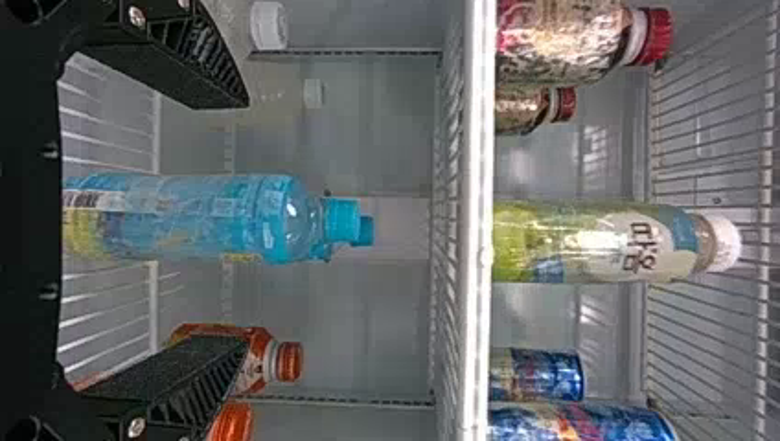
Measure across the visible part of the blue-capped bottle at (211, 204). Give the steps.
True size ≈ 5.4 cm
Edge pixels: (211, 176), (211, 255)
Size in the image = 255 - 176 = 79 px
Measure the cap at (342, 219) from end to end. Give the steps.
True size ≈ 3.0 cm
Edge pixels: (342, 199), (342, 241)
Size in the image = 241 - 199 = 42 px
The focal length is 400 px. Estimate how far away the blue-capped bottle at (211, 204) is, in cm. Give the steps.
Depth = focal length * true size / size in the image = 400 * 5.4 / 79 = 27.3 cm
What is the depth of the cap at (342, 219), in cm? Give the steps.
Depth = focal length * true size / size in the image = 400 * 3.0 / 42 = 28.6 cm
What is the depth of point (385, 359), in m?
0.561
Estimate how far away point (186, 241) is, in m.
0.265
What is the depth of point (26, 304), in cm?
7.7
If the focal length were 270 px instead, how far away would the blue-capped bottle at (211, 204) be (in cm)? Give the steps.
Depth = focal length * true size / size in the image = 270 * 5.4 / 79 = 18.5 cm
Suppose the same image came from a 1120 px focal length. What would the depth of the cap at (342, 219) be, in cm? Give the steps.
Depth = focal length * true size / size in the image = 1120 * 3.0 / 42 = 80.0 cm
